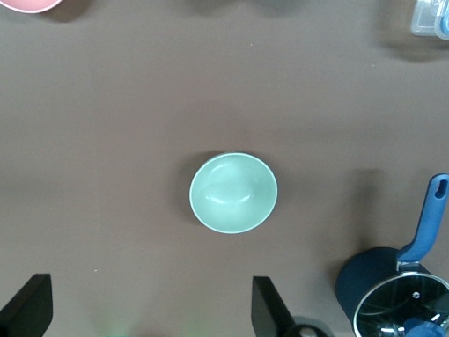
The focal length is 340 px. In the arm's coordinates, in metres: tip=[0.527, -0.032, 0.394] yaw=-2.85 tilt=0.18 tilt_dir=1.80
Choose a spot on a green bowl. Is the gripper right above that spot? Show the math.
Green bowl: at (232, 193)
Spot straight below the gripper: (170, 125)
Gap right in the picture ≈ 0.102 m
Gap up in the picture ≈ -0.114 m
Picture right, in the arm's axes = (cos(yaw), sin(yaw)) = (cos(-2.85), sin(-2.85)) = (-0.958, -0.287)
Picture up, in the arm's axes = (-sin(yaw), cos(yaw)) = (0.287, -0.958)
Move = gap right × picture right + gap up × picture up = 0.102 × (-0.958, -0.287) + (-0.114) × (0.287, -0.958) = (-0.130, 0.080) m
Goal = tip + move = (0.527, -0.032) + (-0.130, 0.080) = (0.397, 0.048) m
Length of the move = √((-0.130)² + 0.080²) = 0.153 m
Lined up (within 0.02 m)? 0.153 ≥ 0.02, so no
